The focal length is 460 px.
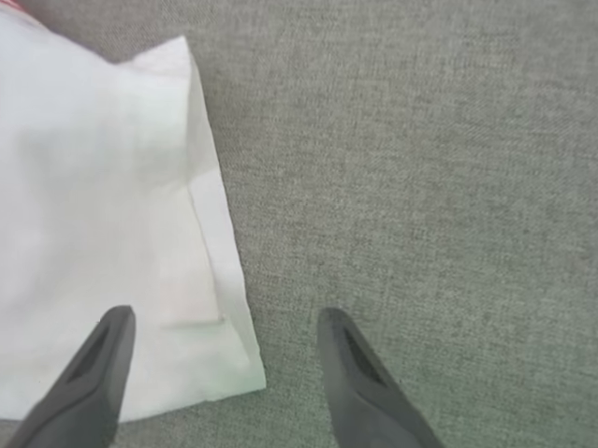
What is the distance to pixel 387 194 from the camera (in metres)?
0.142

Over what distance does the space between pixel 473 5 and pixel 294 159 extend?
0.230 ft

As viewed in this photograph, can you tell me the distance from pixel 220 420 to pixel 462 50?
131 mm

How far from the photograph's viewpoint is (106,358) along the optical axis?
8.5 centimetres

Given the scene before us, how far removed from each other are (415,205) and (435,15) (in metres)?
0.060

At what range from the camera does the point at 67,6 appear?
0.172m

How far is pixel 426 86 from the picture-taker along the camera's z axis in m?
0.147

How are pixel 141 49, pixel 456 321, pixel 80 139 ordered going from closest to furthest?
pixel 80 139, pixel 456 321, pixel 141 49

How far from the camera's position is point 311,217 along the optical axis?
0.143m

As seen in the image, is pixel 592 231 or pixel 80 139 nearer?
pixel 80 139

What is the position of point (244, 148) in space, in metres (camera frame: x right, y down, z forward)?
(-0.017, -0.024, 0.150)

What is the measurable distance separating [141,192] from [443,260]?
85 mm

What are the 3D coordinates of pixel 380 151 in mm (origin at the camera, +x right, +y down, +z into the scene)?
(24, -21, 145)

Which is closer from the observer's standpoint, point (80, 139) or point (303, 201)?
point (80, 139)

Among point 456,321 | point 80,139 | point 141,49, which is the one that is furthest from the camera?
point 141,49

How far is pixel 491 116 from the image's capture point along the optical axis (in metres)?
0.143

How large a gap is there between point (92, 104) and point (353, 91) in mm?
78

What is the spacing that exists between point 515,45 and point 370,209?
2.47 inches

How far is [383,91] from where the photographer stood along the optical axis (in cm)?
14.8

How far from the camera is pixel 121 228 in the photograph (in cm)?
12.6

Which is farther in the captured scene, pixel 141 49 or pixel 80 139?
pixel 141 49

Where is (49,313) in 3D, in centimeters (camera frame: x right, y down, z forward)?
(-7.1, 2.6, 12.3)

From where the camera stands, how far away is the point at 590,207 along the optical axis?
0.445ft
